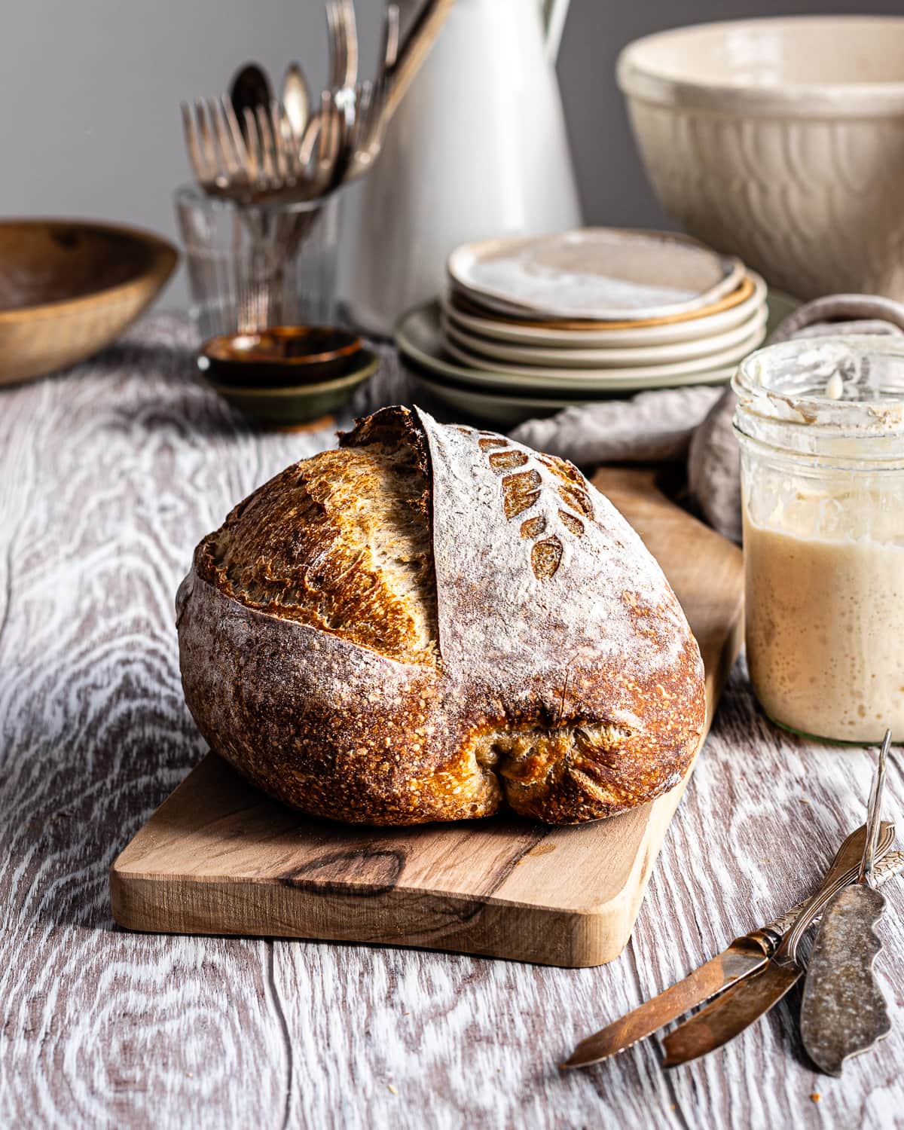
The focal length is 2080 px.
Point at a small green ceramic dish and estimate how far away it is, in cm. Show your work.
Location: (298, 395)
Opposite edges: (226, 401), (373, 374)
Size in pixels = sqrt((373 - 226)^2 + (401 - 374)^2) = 149 px
Real size: about 8.4 cm
Depth = focal length * real size / size in pixels = 2080 * 8.4 / 149 = 117.3 cm
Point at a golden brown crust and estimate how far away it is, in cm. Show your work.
Location: (426, 653)
Opposite edges: (182, 590), (702, 689)
Size in pixels = sqrt((702 - 182)^2 + (689 - 590)^2) = 529 px
Real size: about 19.6 cm
Depth = focal length * real size / size in pixels = 2080 * 19.6 / 529 = 77.1 cm
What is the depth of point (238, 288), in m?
1.259
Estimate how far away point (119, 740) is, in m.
0.875
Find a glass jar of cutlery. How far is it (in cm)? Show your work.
Location: (259, 261)
Opposite edges: (185, 252), (336, 269)
Size in pixels = sqrt((336 - 185)^2 + (269 - 252)^2) = 152 px
Real size: about 9.2 cm
Depth = focal length * real size / size in pixels = 2080 * 9.2 / 152 = 125.9 cm
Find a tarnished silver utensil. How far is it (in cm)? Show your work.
Location: (847, 964)
Opposite edges: (831, 1073), (888, 730)
Size in pixels = sqrt((888 - 831)^2 + (1073 - 730)^2) = 348 px
Real size: about 12.0 cm
Depth = focal length * real size / size in pixels = 2080 * 12.0 / 348 = 71.7 cm
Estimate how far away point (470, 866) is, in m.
0.759
